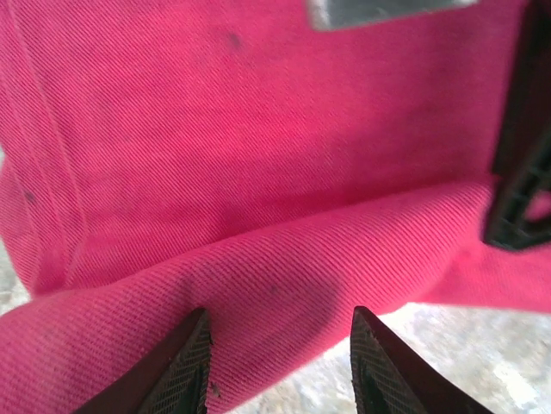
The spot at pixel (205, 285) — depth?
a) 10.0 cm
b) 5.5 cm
a)
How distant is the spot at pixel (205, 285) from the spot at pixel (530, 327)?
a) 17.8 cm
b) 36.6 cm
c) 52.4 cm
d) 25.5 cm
a)
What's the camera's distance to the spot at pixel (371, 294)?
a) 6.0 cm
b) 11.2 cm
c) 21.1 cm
b)
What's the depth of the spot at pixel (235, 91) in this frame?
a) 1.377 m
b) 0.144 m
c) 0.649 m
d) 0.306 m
b)
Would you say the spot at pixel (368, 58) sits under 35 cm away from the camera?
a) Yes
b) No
a)
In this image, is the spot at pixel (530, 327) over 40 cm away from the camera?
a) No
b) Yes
a)
